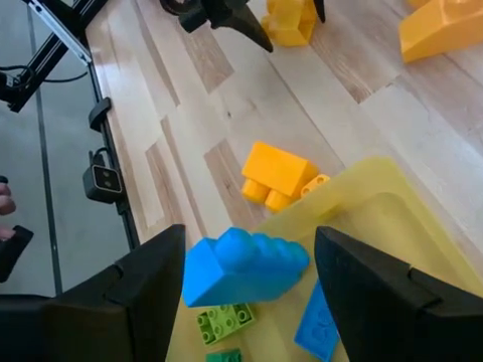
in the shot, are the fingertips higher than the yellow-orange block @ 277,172 No.
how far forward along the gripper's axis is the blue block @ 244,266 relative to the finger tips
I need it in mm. Around 90 mm.
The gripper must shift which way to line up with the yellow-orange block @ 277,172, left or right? Right.
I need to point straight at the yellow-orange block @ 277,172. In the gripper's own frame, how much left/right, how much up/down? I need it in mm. 43 mm right, then 47 mm down.
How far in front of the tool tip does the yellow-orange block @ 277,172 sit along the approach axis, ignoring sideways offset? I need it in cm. Around 20.7 cm.
